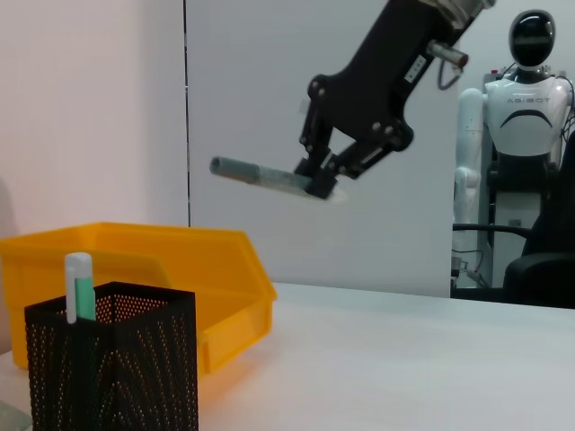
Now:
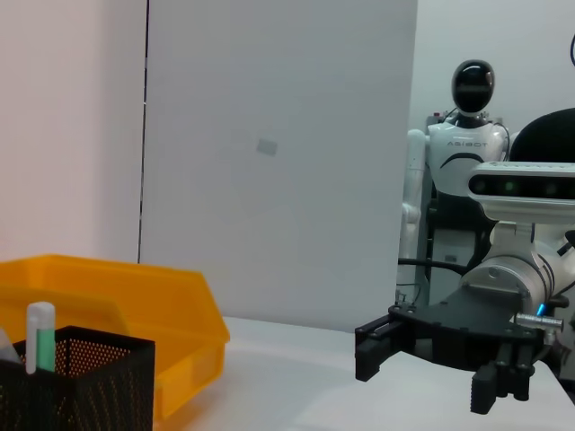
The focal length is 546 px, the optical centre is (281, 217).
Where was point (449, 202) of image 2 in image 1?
[511, 163]
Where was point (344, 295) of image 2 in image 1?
[396, 256]
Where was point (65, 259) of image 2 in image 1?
[113, 225]
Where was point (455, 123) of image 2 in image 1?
[515, 79]
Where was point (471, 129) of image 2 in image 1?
[532, 85]
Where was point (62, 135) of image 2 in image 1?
[106, 107]
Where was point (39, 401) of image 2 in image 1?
[81, 349]
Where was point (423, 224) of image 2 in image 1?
[484, 189]
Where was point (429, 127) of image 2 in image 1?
[486, 85]
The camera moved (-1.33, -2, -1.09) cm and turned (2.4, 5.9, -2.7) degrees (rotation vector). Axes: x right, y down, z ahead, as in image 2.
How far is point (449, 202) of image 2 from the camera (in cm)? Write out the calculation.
Match in image 1: (511, 163)
Lens distortion: small
Corrected for the turn = (511, 163) rotated by (-2.4, -5.9, 2.7) degrees = (448, 197)
Shift in y = 197 - 202 = -5 px, too small to triangulate
Depth ≈ 230.1 cm
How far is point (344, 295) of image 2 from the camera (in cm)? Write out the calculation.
Match in image 1: (396, 256)
Lens distortion: small
Corrected for the turn = (396, 256) rotated by (-2.4, -5.9, 2.7) degrees = (336, 282)
Shift in y = 282 - 295 = -13 px
Pixels from centre = 282 - 217 = 65 px
Depth = (focal length × move down - pixels from centre × move ahead) / shift = (546 × (-2) - 65 × (-1.09)) / (-13) = (-1092 - (-70.85)) / (-13) = -1021.15 / (-13) = 78.5 cm
